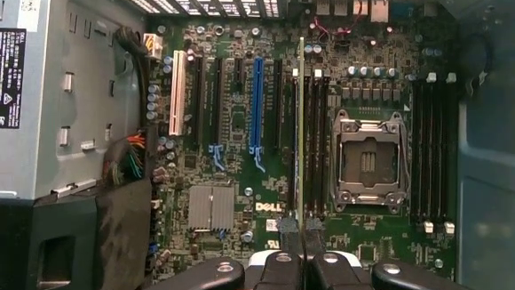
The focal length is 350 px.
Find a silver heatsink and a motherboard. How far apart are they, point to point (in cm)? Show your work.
Silver heatsink: at (211, 207), depth ≈ 34.9 cm
Motherboard: at (363, 85), depth ≈ 36.2 cm
Difference across the image ≈ 19.7 cm
Depth difference = 36.2 - 34.9 = 1.3 cm
Distance = √(difference across the image² + depth difference²) = √(19.7² + 1.3²) = 19.7 cm
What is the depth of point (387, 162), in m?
0.355
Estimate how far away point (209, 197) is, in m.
0.351
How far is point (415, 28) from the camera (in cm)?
36.6
